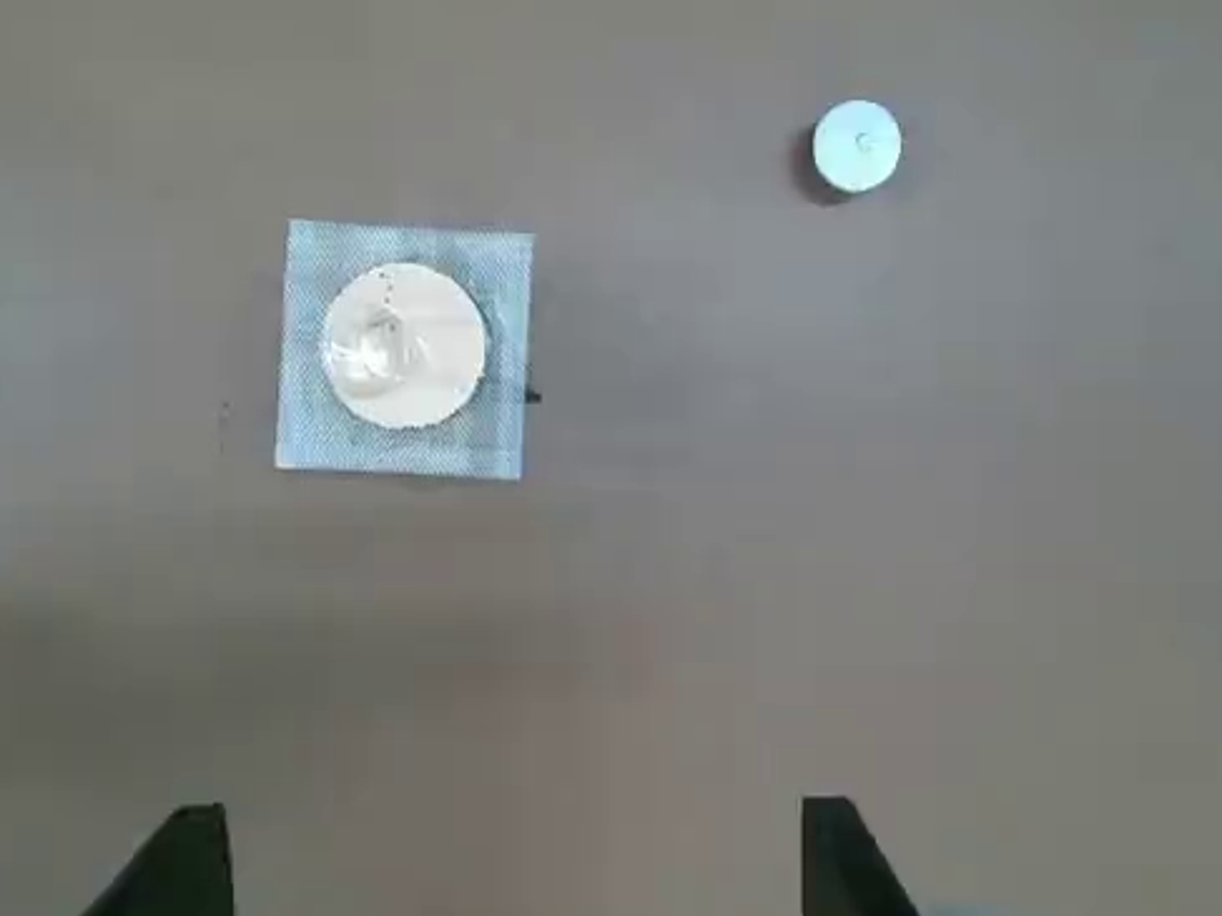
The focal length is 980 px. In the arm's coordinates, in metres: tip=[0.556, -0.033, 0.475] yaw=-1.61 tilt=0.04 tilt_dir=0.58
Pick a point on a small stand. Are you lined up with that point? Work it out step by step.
Small stand: at (407, 345)
Where the gripper would land: (586, 492)
Gap right in the picture ≈ -0.088 m
Gap up in the picture ≈ 0.089 m
Picture right, in the arm's axes = (cos(yaw), sin(yaw)) = (cos(-1.61), sin(-1.61)) = (-0.039, -0.999)
Picture up, in the arm's axes = (-sin(yaw), cos(yaw)) = (0.999, -0.039)
Move = gap right * picture right + gap up * picture up = -0.088 * (-0.039, -0.999) + 0.089 * (0.999, -0.039) = (0.092, 0.084) m
Goal = tip + move = (0.556, -0.033) + (0.092, 0.084) = (0.648, 0.051) m
Distance to move = sqrt(0.092^2 + 0.084^2) = 0.125 m
Lined up (within 0.02 m)? 0.125 >= 0.02, so no
